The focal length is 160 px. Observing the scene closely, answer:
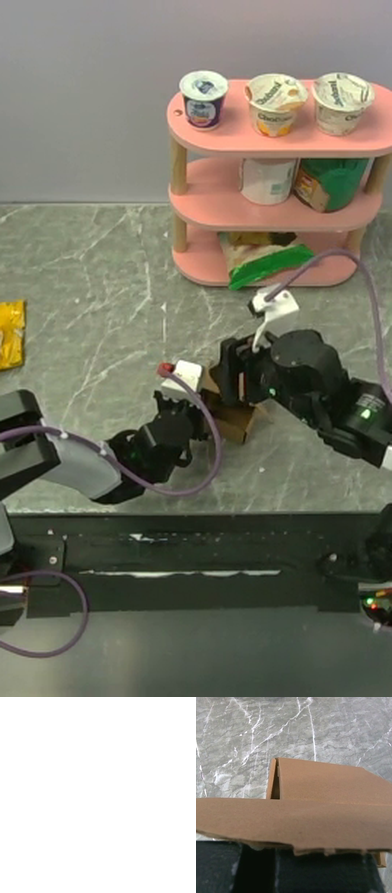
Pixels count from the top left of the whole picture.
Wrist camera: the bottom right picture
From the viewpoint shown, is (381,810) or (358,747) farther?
(358,747)

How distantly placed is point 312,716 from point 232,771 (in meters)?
0.193

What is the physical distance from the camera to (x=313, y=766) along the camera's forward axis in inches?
6.43

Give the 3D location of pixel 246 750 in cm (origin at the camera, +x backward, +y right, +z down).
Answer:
(-24.8, -7.5, -7.0)

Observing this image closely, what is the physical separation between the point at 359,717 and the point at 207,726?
29.7 centimetres

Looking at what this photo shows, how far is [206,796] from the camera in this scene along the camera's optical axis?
0.204 metres

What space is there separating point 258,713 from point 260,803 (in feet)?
0.895

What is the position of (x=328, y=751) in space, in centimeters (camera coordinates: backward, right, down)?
(-27.9, 5.9, -7.6)

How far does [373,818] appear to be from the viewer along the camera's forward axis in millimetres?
68

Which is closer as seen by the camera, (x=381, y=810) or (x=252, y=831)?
(x=252, y=831)

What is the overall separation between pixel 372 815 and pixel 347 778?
76mm

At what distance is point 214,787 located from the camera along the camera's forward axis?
8.32 inches

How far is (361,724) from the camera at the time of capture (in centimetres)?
32.9

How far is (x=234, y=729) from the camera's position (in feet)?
0.863

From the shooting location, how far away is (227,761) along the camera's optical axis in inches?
9.19

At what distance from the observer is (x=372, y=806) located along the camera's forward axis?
0.084 metres

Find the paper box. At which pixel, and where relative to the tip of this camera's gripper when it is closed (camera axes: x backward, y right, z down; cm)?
[322,819], offset (8.8, 2.2, -0.9)
